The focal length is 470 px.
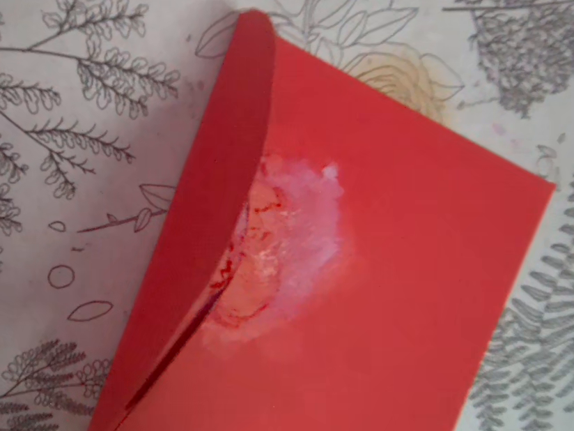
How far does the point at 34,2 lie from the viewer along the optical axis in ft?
0.309

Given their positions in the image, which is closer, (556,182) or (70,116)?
(70,116)

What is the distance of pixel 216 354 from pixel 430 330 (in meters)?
0.066

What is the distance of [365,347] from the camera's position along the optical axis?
14.6 centimetres

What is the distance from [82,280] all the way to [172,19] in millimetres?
65

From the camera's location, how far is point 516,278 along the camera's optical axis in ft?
0.569

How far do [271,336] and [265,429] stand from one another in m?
0.025

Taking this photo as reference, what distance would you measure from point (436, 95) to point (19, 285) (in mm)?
123

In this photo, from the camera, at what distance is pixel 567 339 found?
0.612ft

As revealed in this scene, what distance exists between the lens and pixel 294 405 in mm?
138

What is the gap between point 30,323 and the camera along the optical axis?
0.102 metres

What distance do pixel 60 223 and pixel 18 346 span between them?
0.030m

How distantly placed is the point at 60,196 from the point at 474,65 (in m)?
0.121

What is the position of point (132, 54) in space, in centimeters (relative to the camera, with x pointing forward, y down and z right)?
(10.7, -3.7, -3.7)

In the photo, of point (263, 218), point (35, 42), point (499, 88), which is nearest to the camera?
point (35, 42)

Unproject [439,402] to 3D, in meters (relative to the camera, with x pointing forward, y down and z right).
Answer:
(0.163, 0.052, 0.041)

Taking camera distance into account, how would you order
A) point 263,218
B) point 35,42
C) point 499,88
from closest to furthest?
point 35,42, point 263,218, point 499,88

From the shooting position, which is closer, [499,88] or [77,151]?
[77,151]

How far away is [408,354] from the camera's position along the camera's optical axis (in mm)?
154

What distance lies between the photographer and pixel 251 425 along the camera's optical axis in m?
0.132

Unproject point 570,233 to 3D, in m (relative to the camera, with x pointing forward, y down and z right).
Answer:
(0.181, 0.005, 0.081)

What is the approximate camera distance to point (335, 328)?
0.461 feet

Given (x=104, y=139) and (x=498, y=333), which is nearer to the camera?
(x=104, y=139)
